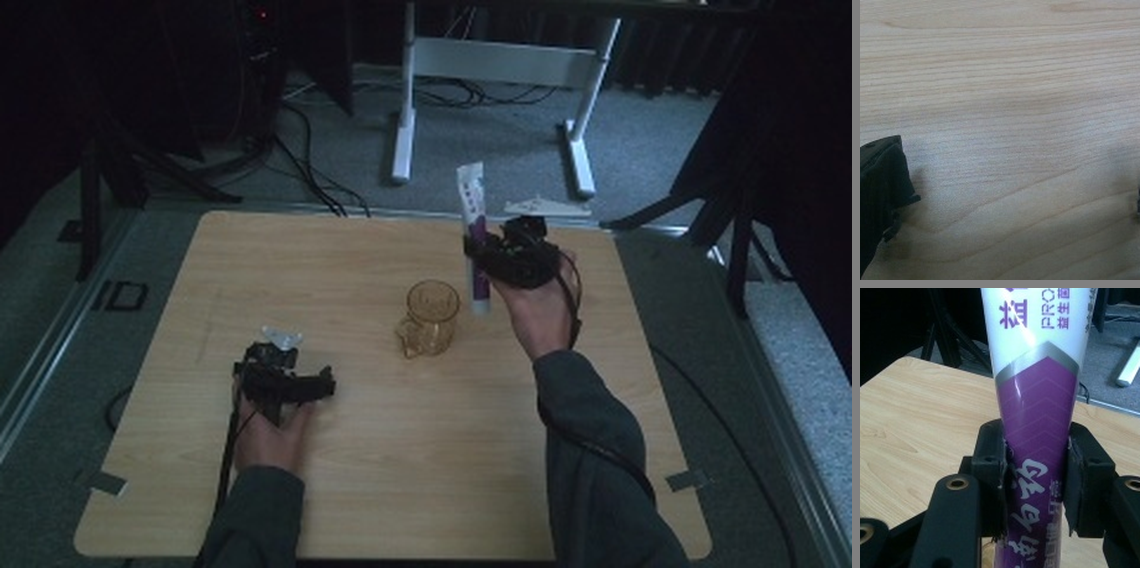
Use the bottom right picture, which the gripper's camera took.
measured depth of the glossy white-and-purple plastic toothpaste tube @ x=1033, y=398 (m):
0.080
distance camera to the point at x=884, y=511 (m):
0.345
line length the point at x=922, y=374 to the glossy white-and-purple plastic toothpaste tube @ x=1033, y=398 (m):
0.508
